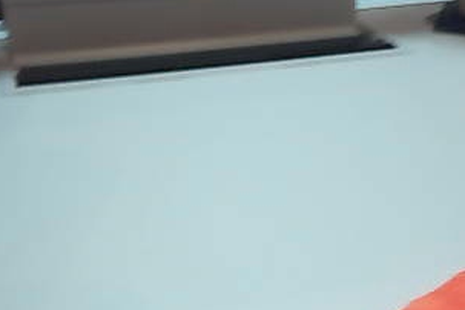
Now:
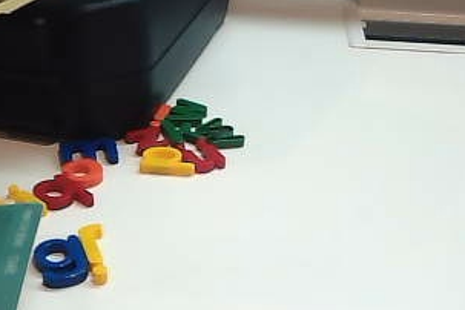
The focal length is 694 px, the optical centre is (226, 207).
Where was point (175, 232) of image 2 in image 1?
out of view
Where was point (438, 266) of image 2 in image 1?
[78, 289]
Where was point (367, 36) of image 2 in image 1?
[19, 83]
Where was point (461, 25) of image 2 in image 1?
[108, 58]
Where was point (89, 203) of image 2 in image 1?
out of view
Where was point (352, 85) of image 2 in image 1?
[1, 133]
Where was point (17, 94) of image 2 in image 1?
out of view
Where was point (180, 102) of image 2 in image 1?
out of view
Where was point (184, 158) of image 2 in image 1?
out of view
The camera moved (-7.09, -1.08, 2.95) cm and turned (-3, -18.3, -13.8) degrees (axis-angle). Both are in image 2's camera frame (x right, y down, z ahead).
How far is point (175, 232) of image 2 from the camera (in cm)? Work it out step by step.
Match in image 1: out of view, so can't triangulate
Depth by eye: about 36.3 cm
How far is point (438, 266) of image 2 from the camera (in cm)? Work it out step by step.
Match in image 1: (78, 289)
Lens distortion: small
Corrected for the turn = (78, 289) rotated by (3, 18.3, 13.8) degrees = (290, 241)
Shift in x = 290 - 438 = -148 px
Pixels from centre = 290 - 226 = 64 px
Depth = (focal length * move right - pixels from centre * move ahead) / shift = (694 * (-7.09) - 64 * 2.95) / (-148) = (-4920.46 - 188.8) / (-148) = -5109.26 / (-148) = 34.5 cm
